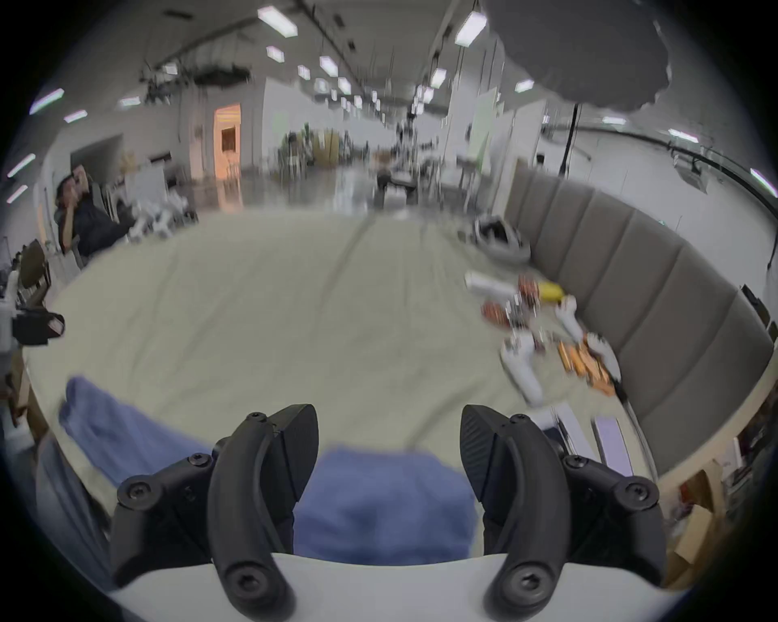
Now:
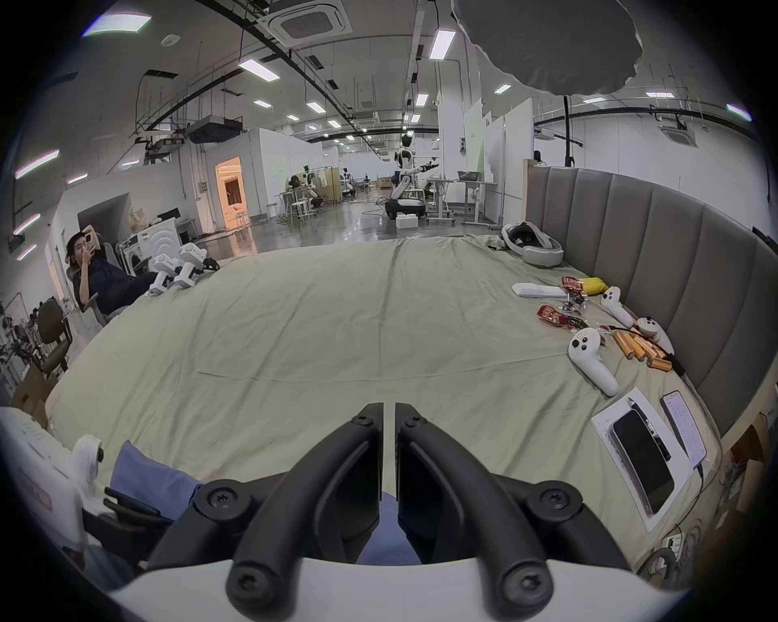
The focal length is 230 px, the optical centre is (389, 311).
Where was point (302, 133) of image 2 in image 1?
[310, 89]
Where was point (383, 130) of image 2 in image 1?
[393, 100]
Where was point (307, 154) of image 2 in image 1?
[311, 111]
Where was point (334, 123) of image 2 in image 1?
[345, 85]
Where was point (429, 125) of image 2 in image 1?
[441, 104]
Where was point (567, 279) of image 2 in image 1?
[525, 280]
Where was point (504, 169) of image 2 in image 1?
[502, 163]
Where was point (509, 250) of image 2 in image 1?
[476, 242]
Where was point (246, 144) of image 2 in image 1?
[250, 92]
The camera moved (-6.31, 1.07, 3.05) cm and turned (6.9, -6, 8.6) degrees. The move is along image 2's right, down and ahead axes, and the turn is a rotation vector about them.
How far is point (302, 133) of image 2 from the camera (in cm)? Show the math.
Same point in image 1: (310, 89)
Lens distortion: too large to triangulate
Depth: about 551.9 cm
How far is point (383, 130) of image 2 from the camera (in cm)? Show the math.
Same point in image 1: (393, 100)
Lens distortion: too large to triangulate
Depth: about 551.3 cm
